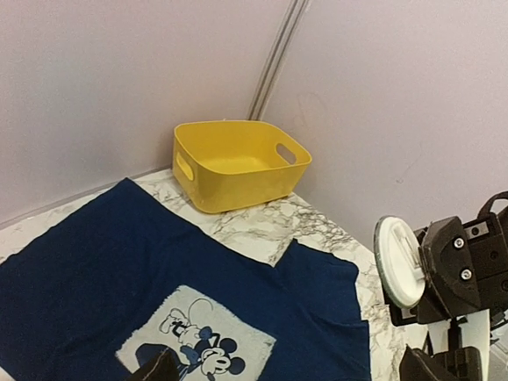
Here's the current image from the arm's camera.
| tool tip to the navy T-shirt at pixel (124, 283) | 414 mm |
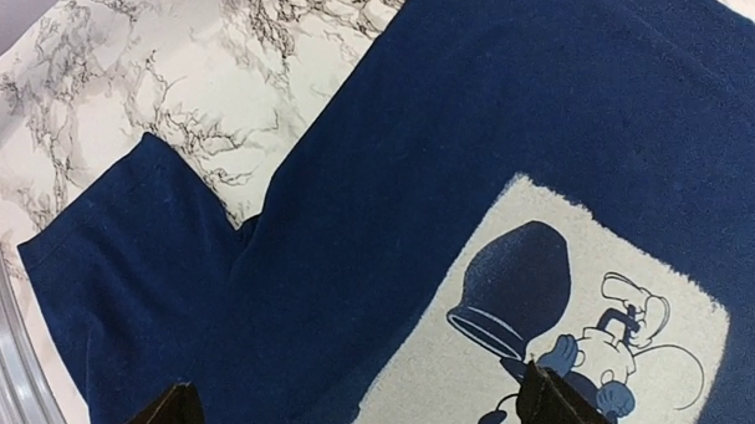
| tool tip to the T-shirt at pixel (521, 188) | 179 mm |
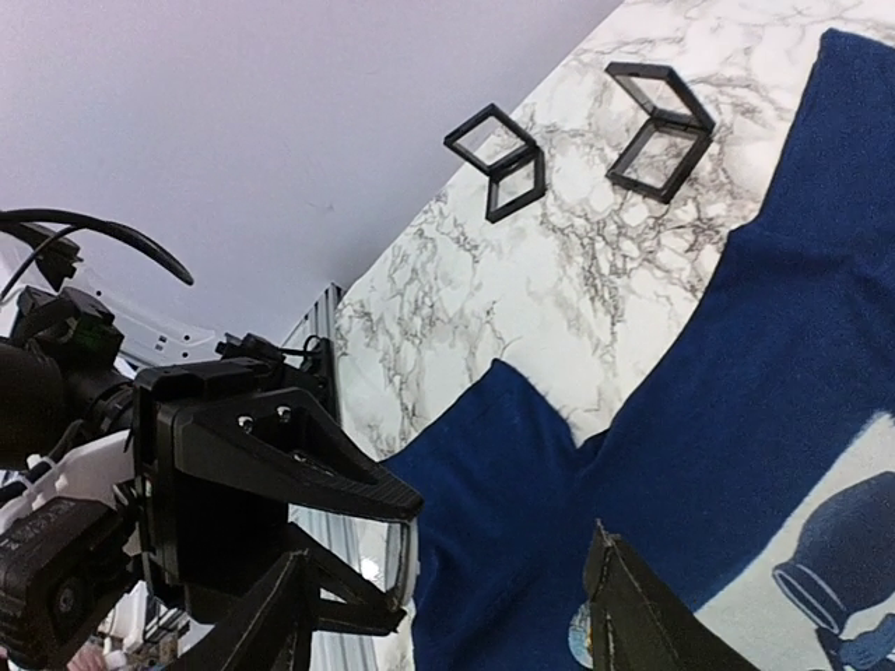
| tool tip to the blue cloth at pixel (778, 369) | 215 mm |
